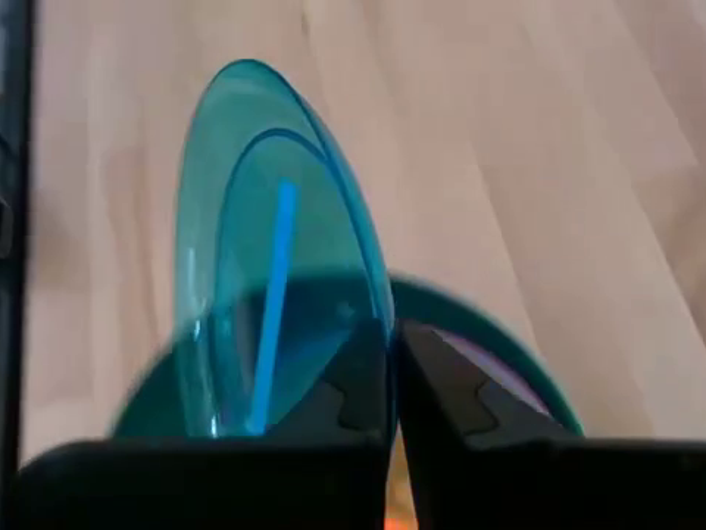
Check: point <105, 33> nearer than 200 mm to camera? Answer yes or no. No.
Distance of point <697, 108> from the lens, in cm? Close to 32.9 cm.
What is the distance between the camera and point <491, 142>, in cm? The camera is 33.5 cm from point <491, 142>.
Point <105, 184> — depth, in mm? Close to 355 mm.
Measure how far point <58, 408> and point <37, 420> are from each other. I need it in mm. The distance is about 15 mm.
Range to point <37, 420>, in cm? The camera is 30.0 cm from point <37, 420>.
